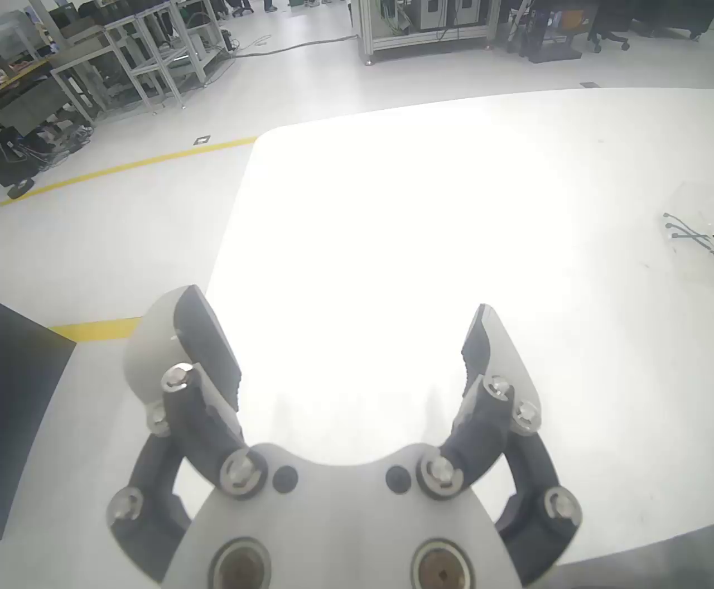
What's the camera depth reading for the spot at pixel 566,448? Tell me briefly.
Answer: Looks like 164 mm.
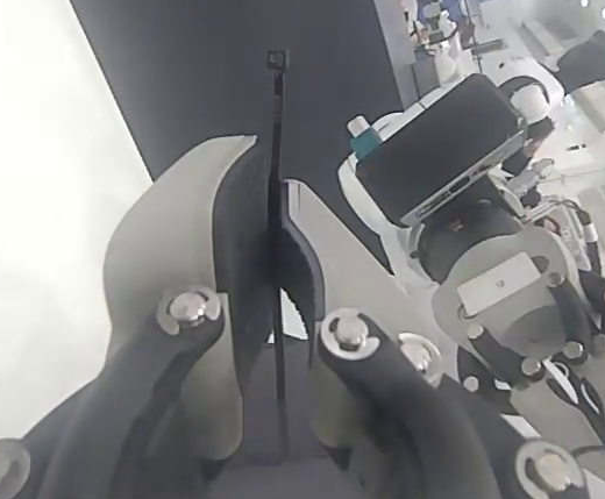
What's the camera depth reading for the spot at pixel 470,323? Tell me briefly.
Answer: Looks like 279 mm.
